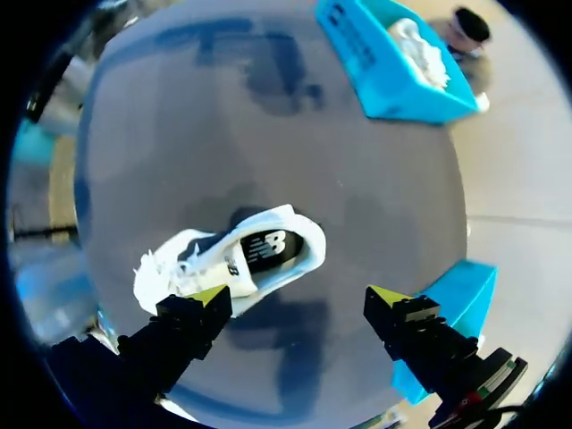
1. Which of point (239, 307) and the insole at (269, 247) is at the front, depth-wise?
Point (239, 307).
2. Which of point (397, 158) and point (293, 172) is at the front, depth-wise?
Point (293, 172).
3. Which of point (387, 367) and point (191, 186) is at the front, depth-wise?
Point (191, 186).
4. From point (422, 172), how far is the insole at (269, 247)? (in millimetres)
361 mm.
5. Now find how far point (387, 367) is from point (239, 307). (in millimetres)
502 mm.
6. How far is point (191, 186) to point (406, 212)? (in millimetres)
390 mm.
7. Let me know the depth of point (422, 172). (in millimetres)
347 mm.
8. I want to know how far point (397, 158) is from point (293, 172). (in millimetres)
217 mm.
